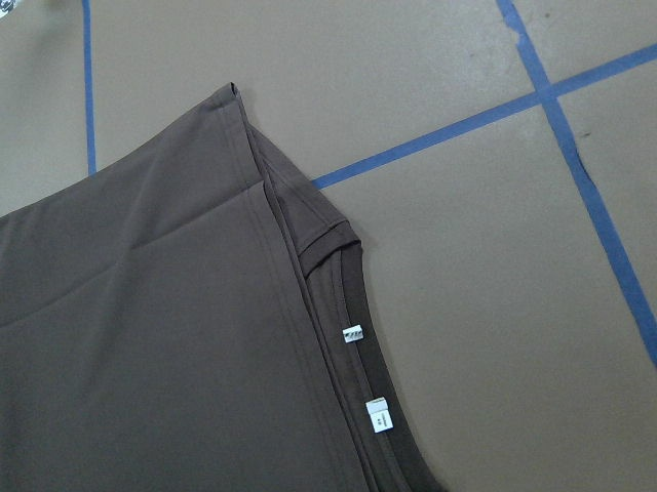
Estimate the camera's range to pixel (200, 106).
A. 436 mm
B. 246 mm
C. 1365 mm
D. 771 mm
A. 436 mm
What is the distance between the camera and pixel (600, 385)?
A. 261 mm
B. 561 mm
A. 261 mm
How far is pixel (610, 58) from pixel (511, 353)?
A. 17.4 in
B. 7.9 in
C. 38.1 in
B. 7.9 in
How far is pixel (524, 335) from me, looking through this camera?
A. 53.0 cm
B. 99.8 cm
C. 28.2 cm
C. 28.2 cm
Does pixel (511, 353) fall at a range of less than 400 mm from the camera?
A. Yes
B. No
A. Yes
